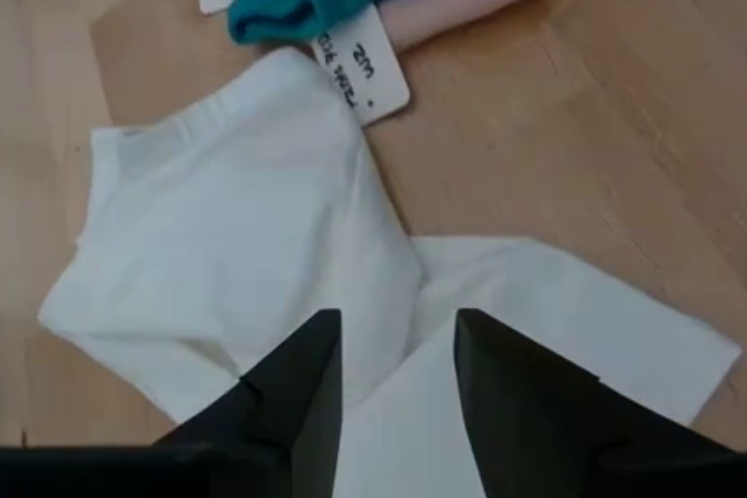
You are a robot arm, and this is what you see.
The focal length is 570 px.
1. How far away along the pointing direction is the white garment @ column 253, row 251 from the gripper fingertips? (in centimeters)
~11.2 centimeters.
2. Is the white garment @ column 253, row 251 on the gripper's right or left side?
Left.
